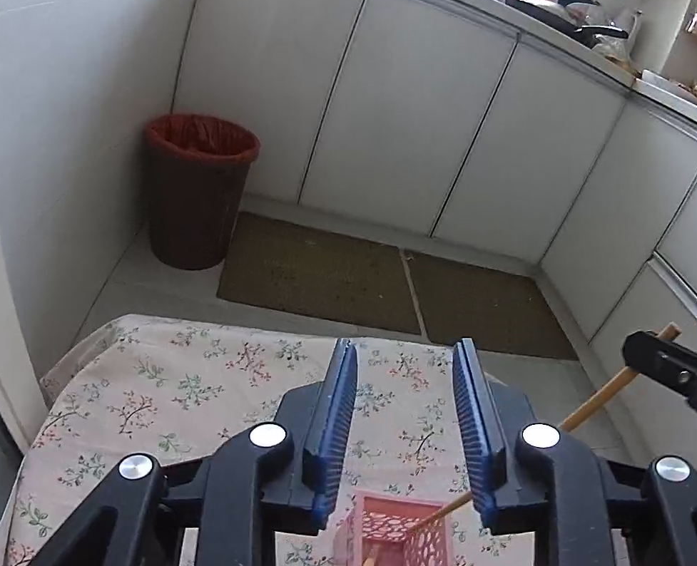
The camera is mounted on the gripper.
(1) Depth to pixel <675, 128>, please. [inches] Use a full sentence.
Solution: In this image, the depth of pixel <675, 128> is roughly 32.7 inches.
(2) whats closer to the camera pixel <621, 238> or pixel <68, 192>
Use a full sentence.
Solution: Out of pixel <621, 238> and pixel <68, 192>, closest to the camera is pixel <68, 192>.
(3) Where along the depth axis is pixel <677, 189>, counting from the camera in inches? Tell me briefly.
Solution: The camera depth at pixel <677, 189> is 32.3 inches.
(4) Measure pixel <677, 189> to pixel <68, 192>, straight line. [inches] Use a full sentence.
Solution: In the real scene, pixel <677, 189> and pixel <68, 192> are separated by 49.8 inches, point to point.
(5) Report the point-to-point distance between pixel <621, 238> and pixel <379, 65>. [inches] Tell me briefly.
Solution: The estimated distance from pixel <379, 65> to pixel <621, 238> is 30.8 inches.
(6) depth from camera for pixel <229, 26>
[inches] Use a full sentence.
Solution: The estimated depth of pixel <229, 26> from the camera is 35.5 inches.
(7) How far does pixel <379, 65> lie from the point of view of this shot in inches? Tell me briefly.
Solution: Pixel <379, 65> has a depth from the camera of 38.6 inches.
